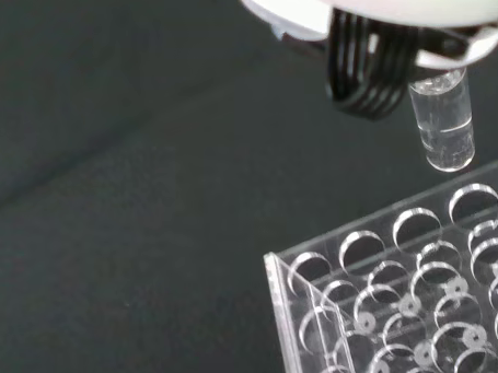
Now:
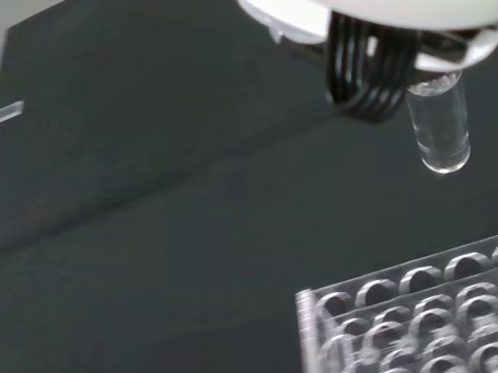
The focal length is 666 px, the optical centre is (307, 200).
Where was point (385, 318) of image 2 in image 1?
[376, 279]
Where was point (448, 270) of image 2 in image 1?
[448, 209]
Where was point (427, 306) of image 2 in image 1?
[426, 259]
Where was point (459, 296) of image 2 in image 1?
[467, 240]
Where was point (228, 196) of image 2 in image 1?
[177, 150]
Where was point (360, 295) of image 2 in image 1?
[345, 252]
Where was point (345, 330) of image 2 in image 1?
[328, 297]
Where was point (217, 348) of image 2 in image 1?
[178, 334]
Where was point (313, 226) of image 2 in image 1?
[281, 175]
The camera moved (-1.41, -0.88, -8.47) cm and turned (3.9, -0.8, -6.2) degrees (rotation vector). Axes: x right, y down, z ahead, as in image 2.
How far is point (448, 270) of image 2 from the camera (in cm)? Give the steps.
In image 1: (448, 209)
Lens distortion: small
Without the rotation = (448, 209) rotated by (-3.9, 0.8, 6.2) degrees = (454, 270)
Parallax in x = 454 - 448 = 6 px, too small to triangulate
Estimated depth ≈ 41.2 cm
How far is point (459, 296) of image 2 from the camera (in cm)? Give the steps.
In image 1: (467, 240)
Lens distortion: small
Without the rotation = (467, 240) rotated by (-3.9, 0.8, 6.2) degrees = (470, 304)
Parallax in x = 470 - 459 = 11 px
Pixels from centre = 470 - 307 = 163 px
Depth = (focal length * move right - pixels from centre * move ahead) / parallax = (666 * (-1.41) - 163 * (-8.47)) / 11 = (-939.06 - (-1380.61)) / 11 = 441.55 / 11 = 40.1 cm
